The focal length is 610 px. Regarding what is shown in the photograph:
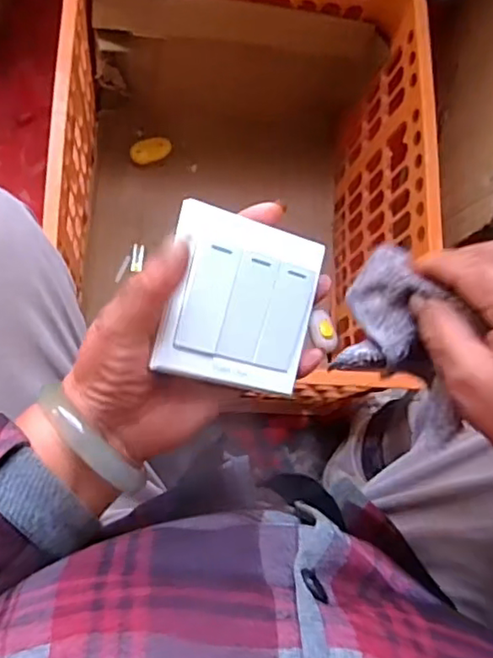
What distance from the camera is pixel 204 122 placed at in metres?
0.914

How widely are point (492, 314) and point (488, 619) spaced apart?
0.762 ft

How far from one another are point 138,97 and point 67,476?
70.7 centimetres

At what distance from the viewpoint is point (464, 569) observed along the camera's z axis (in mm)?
430

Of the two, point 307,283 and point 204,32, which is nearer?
point 307,283

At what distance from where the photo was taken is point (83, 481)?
311mm

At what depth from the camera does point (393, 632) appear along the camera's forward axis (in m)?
0.251

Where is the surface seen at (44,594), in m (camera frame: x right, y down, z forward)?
(-0.085, 0.111, 0.246)

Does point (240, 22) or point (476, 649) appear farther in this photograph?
point (240, 22)

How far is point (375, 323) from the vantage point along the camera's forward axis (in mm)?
342

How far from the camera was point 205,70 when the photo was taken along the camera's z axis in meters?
0.881

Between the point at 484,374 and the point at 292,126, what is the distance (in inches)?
29.49

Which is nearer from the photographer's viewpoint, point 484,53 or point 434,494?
point 434,494

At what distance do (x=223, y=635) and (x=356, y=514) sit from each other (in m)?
0.219

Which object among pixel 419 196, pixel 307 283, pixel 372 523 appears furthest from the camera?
pixel 419 196

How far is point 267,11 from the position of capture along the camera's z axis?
0.740m

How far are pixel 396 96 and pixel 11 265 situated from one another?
1.815ft

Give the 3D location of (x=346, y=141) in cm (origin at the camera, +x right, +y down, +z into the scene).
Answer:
(14.2, -27.0, 90.7)

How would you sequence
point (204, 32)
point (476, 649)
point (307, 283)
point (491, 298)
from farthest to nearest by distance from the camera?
point (204, 32) > point (307, 283) > point (491, 298) > point (476, 649)

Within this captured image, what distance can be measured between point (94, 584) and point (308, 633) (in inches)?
3.48

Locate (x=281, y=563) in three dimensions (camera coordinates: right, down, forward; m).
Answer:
(0.016, 0.109, 0.283)

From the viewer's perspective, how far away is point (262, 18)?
744 mm

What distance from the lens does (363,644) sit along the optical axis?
235mm
